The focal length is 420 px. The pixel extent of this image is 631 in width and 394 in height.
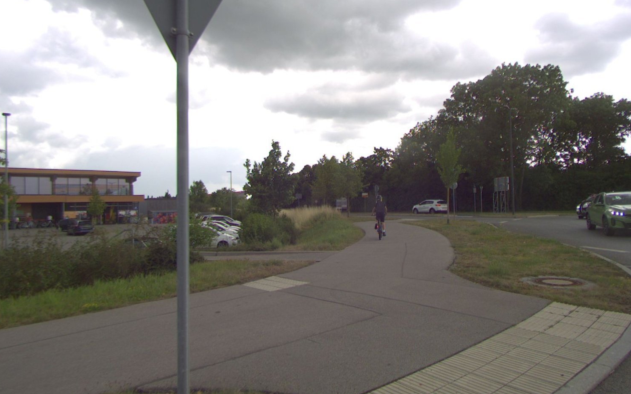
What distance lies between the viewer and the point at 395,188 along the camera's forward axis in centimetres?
6423

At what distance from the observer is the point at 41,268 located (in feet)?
27.9

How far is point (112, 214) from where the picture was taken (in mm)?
67762

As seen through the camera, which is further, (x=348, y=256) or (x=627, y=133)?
(x=627, y=133)

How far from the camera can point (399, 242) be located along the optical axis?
44.0ft

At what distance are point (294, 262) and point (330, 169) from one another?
3592cm

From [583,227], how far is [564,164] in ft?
147

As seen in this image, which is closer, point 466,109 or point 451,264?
point 451,264

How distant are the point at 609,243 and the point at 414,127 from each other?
65.1m

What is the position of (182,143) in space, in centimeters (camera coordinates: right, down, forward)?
(-69, -27, 217)

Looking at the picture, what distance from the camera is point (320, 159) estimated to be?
4612 cm

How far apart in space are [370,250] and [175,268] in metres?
5.20

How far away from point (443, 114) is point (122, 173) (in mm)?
49502

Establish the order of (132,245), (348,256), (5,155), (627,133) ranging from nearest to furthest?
(132,245), (348,256), (5,155), (627,133)

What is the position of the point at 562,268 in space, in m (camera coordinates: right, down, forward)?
(4.66, 1.29, 7.96)

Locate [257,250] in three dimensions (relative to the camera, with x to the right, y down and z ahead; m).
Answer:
(-1.79, 1.59, 13.01)

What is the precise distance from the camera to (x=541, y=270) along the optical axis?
7.87 meters

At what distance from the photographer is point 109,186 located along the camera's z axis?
224 ft

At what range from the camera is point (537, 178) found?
4395 cm

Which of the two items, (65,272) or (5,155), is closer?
(65,272)

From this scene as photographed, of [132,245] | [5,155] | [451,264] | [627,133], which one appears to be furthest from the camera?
[627,133]

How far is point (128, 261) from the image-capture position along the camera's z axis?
997cm

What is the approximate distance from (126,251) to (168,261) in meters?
1.09
